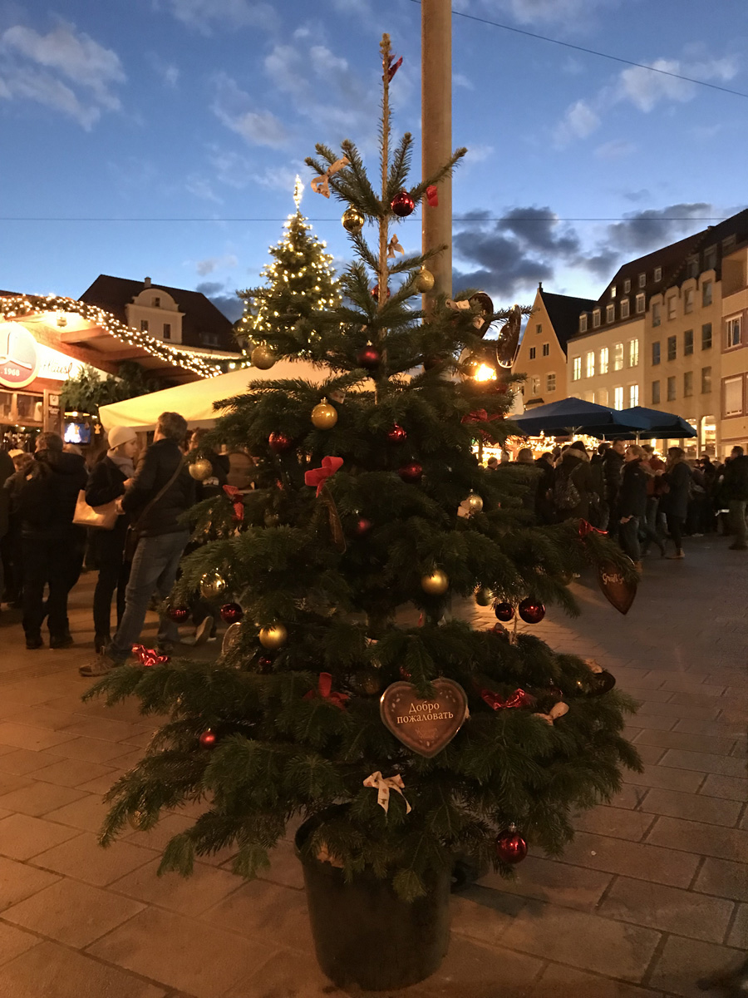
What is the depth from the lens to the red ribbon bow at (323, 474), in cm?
281.4
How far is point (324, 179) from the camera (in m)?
3.270
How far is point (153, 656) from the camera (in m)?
3.014
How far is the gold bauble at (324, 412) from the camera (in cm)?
286.5
